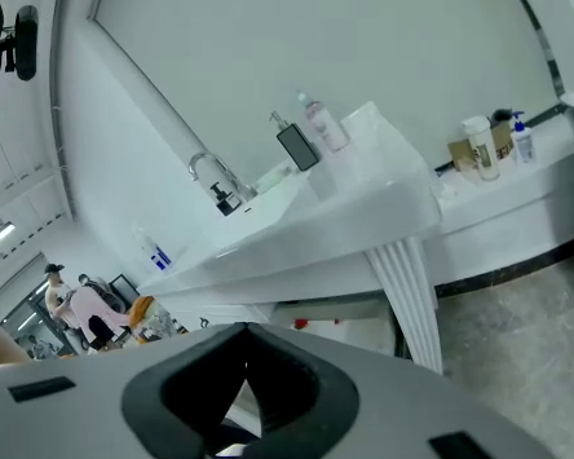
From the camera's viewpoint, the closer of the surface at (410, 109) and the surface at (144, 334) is the surface at (410, 109).
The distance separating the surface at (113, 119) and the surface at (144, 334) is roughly 1318 millimetres.
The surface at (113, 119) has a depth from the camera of 793 millimetres.
